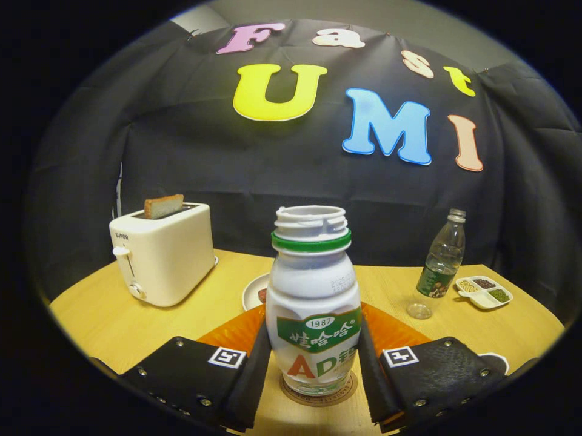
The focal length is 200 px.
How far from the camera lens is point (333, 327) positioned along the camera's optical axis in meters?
0.086

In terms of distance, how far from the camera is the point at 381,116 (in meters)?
0.534

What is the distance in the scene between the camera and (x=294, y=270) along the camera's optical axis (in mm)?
93

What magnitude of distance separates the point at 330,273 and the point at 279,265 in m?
0.026

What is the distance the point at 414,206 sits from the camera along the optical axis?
1.873ft

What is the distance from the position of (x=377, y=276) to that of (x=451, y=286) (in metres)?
0.209

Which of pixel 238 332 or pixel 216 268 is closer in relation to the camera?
pixel 238 332

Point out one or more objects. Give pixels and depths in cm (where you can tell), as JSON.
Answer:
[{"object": "clear bottle", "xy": [442, 263]}, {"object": "orange mat", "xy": [234, 333], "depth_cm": 9.3}, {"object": "round coaster", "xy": [318, 401]}, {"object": "table", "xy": [100, 315]}, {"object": "toaster", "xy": [163, 253], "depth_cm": 25.9}]

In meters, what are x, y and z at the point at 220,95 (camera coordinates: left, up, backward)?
(0.259, 0.479, -0.529)

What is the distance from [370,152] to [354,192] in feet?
0.517

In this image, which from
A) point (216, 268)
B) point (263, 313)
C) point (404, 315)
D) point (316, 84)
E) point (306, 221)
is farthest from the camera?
point (316, 84)

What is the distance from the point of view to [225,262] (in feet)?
1.619

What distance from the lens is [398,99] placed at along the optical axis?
1.699 ft

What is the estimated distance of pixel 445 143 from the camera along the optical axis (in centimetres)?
52.7

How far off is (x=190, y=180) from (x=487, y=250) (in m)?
1.266

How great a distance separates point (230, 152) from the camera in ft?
1.855

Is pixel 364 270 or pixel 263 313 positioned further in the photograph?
pixel 364 270

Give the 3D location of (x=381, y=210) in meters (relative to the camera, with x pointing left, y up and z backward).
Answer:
(-0.283, 0.030, -0.578)
